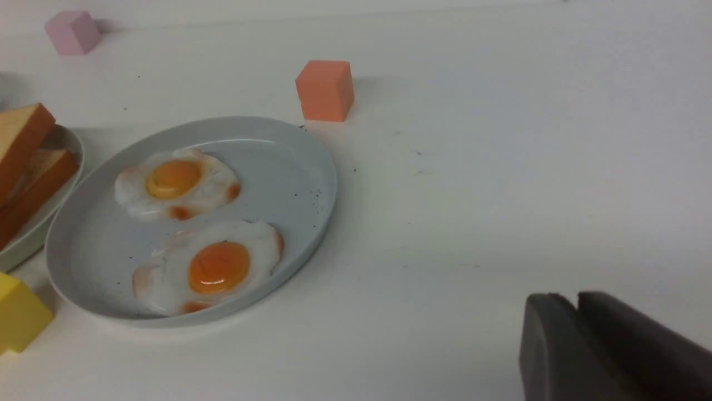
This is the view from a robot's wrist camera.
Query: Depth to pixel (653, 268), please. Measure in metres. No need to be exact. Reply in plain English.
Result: The range from the camera to pixel (653, 268) is 0.28 m.
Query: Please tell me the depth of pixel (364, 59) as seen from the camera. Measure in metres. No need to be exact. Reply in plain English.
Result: Pixel (364, 59) has a depth from the camera of 0.49 m.
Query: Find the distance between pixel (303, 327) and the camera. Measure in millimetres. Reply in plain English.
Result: The distance between the lens and pixel (303, 327) is 277 mm.
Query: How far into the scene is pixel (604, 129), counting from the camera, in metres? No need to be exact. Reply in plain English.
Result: The camera is separated from pixel (604, 129) by 0.37 m.
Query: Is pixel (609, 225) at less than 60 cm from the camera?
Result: Yes.
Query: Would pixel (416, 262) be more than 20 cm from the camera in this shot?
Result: Yes.
